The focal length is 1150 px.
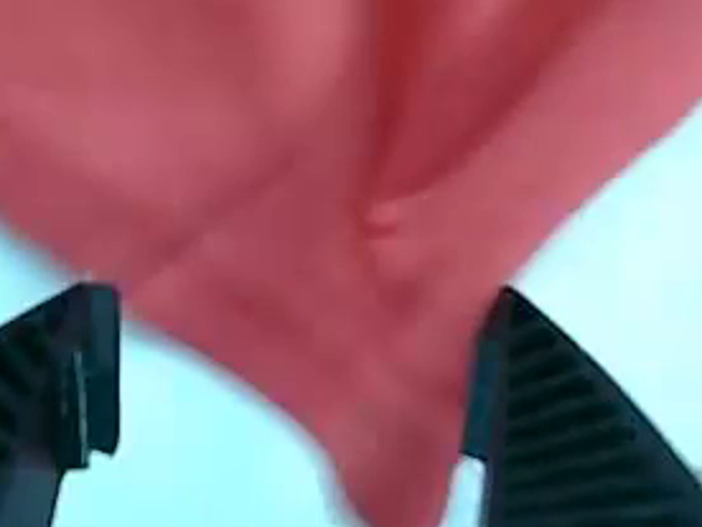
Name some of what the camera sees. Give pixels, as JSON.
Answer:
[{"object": "red shirt", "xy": [377, 477]}]

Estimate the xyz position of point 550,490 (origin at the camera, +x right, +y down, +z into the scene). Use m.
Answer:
(0.016, 0.018, 0.101)

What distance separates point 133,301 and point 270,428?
0.126 feet

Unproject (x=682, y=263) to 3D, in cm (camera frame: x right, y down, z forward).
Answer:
(5.5, 0.0, 20.5)

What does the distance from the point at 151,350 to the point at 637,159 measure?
8.4 centimetres

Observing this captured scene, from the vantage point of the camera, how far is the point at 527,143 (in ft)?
0.585

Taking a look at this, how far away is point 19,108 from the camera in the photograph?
16.0 cm

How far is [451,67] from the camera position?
0.554 feet

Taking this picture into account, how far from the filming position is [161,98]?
6.44 inches

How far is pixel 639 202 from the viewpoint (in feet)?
0.642

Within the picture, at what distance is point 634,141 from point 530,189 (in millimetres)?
18

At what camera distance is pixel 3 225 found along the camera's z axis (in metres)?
0.170

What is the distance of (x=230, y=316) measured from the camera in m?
0.185

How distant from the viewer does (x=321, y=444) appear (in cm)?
20.7

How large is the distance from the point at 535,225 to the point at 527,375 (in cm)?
7.6

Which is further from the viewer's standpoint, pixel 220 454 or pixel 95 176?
pixel 220 454
